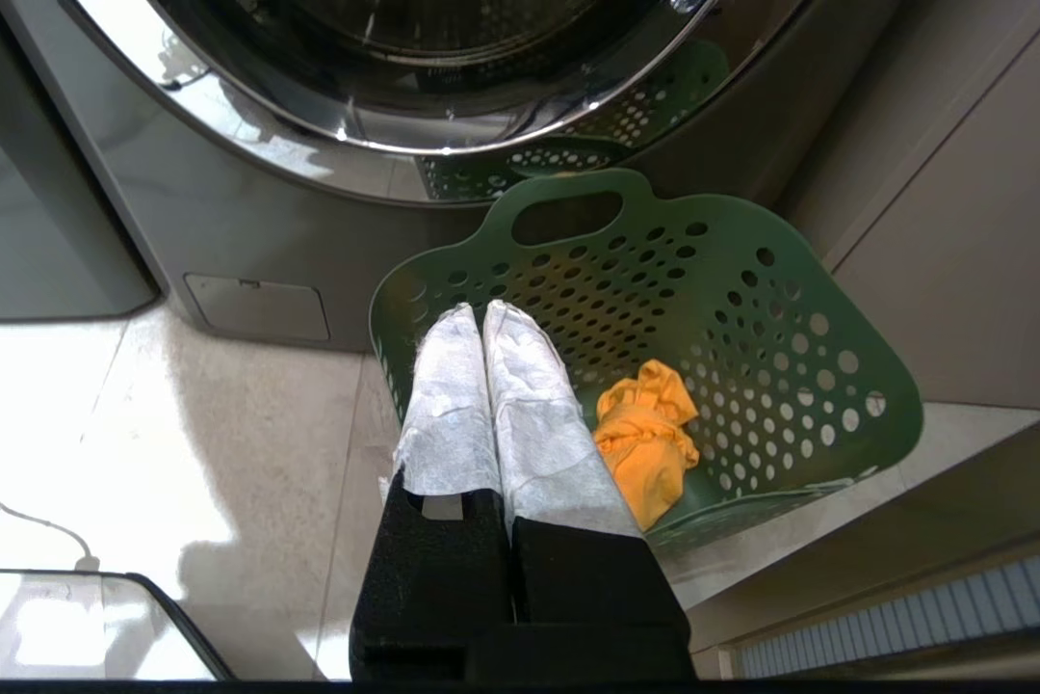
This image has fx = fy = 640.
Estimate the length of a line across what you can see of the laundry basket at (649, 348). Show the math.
Physical span ~ 38.5 cm
Edges: (446, 246), (887, 469)
Apparent span = sqrt((887 - 446)**2 + (469 - 246)**2) = 494 px
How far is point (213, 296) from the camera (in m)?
0.753
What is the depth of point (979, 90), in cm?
44.7
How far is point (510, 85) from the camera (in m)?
0.486
